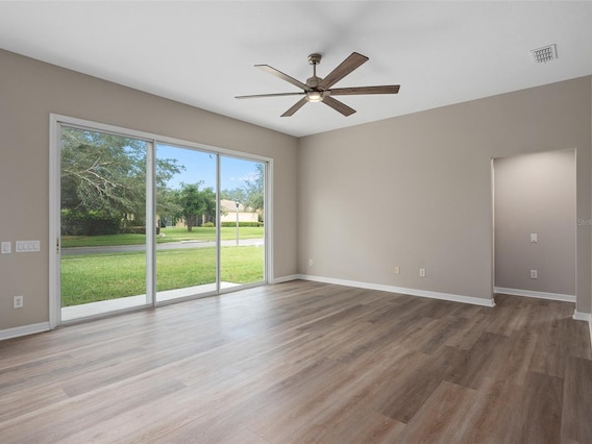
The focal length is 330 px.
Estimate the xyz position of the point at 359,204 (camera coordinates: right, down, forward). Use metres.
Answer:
(1.16, -0.32, 6.14)

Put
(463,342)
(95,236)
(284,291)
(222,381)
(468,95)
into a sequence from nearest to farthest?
(222,381), (463,342), (95,236), (468,95), (284,291)

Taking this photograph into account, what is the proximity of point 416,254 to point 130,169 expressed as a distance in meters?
4.55

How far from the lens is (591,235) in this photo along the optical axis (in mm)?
3982

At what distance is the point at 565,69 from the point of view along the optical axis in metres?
3.92

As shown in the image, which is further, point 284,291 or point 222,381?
point 284,291

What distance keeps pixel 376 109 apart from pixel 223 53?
276 centimetres

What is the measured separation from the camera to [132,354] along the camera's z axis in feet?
9.59

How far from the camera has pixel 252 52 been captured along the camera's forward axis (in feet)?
11.3

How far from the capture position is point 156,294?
463cm

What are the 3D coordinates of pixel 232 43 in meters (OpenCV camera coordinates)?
(-0.63, -1.78, 3.25)

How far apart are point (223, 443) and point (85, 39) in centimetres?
367

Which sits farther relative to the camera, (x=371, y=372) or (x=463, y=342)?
(x=463, y=342)

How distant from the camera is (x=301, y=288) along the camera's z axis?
5.98 m

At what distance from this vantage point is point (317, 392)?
2345 mm

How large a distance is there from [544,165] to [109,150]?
6355mm

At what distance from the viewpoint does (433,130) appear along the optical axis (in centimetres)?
528

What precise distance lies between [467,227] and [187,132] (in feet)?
14.6

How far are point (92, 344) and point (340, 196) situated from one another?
464 cm

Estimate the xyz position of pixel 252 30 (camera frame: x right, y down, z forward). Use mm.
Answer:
(-409, -1788, 3053)

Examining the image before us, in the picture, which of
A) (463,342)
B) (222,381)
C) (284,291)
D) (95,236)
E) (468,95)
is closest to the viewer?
(222,381)

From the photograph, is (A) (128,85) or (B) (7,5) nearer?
(B) (7,5)

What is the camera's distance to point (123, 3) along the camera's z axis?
2.62m
